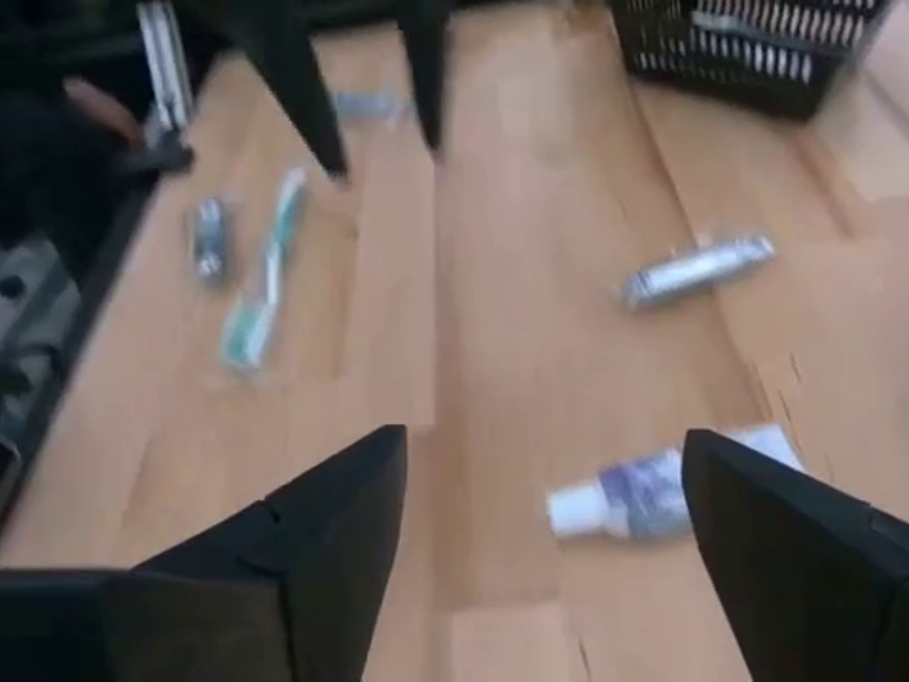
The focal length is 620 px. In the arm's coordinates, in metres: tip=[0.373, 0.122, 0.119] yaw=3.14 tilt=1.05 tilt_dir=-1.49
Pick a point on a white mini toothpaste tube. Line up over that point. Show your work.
White mini toothpaste tube: pixel (627, 504)
Spot straight below the gripper: (586, 640)
Gap right in the image ~ 0.019 m
Gap up in the image ~ 0.039 m
Image right, in the arm's axes = (cos(yaw), sin(yaw)) = (cos(3.14), sin(3.14)) = (-1.000, 0.002)
Image up, in the arm's axes = (-sin(yaw), cos(yaw)) = (-0.002, -1.000)
Move = gap right * image right + gap up * image up = 0.019 * (-1.000, 0.002) + 0.039 * (-0.002, -1.000) = (-0.019, -0.039) m
Target = tip + move = (0.373, 0.122) + (-0.019, -0.039) = (0.354, 0.083) m
Length of the move = sqrt((-0.019)**2 + (-0.039)**2) = 0.043 m
Lined up before the move (within 0.02 m)? 0.043 >= 0.02, so no
